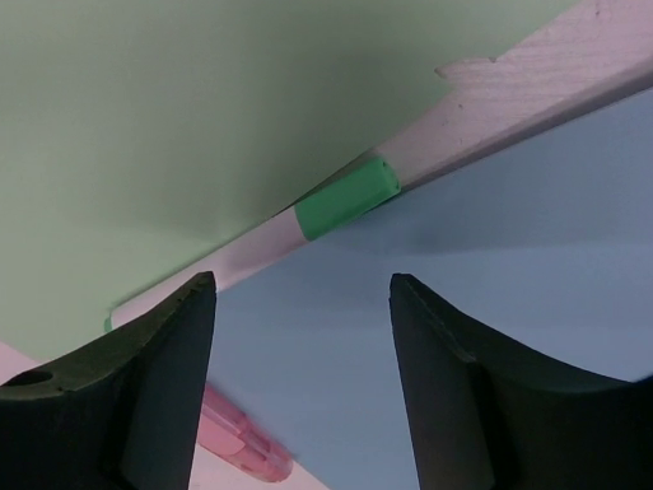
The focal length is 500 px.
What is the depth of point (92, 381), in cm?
7.4
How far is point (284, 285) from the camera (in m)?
0.175
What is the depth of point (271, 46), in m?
0.125
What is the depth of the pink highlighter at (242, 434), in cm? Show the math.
Physical size ≈ 2.2 cm
Opposite edges: (223, 458), (253, 422)
Apparent size = √((253 − 223)² + (458 − 422)²) = 47 px
Depth = focal length × physical size ÷ apparent size = 500 × 2.2 ÷ 47 = 23.4 cm
